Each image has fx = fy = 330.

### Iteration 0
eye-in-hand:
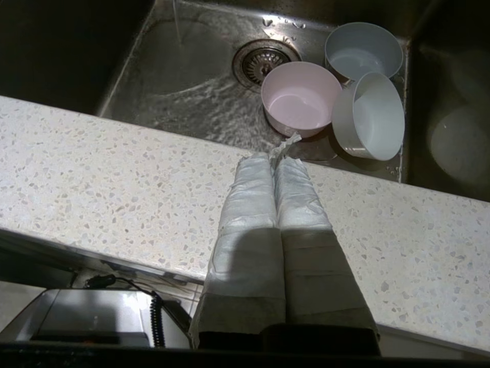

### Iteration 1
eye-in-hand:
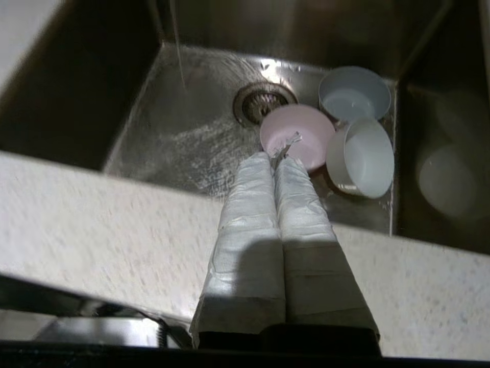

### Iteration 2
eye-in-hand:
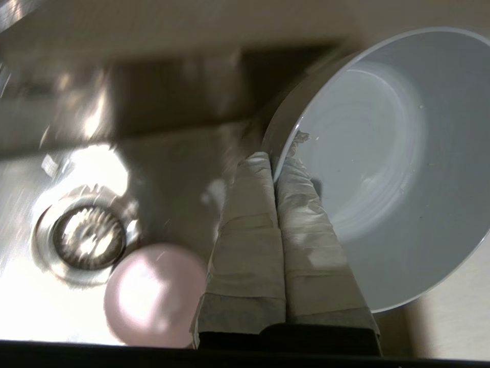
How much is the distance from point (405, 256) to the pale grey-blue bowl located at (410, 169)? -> I'd say 5.1cm.
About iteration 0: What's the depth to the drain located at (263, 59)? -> Looks like 55.4cm.
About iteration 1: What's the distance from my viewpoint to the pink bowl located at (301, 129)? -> 54.6cm from the camera.
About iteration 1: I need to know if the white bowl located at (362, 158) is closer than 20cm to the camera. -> No.
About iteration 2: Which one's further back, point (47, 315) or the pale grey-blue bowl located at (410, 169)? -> Point (47, 315) is farther.
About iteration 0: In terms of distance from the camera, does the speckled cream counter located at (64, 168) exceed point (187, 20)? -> No.
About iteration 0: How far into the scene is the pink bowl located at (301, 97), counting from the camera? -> I'd estimate 51.1cm.
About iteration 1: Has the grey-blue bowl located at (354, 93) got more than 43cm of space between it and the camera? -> Yes.
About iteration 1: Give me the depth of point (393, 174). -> It's about 52.6cm away.
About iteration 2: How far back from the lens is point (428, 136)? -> It's 18.7cm away.
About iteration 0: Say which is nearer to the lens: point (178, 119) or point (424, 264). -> Point (424, 264), I think.
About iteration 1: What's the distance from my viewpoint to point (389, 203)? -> Its depth is about 51.6cm.
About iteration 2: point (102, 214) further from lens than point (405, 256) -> Yes.
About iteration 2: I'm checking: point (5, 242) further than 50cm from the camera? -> No.
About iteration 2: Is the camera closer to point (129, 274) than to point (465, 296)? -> No.
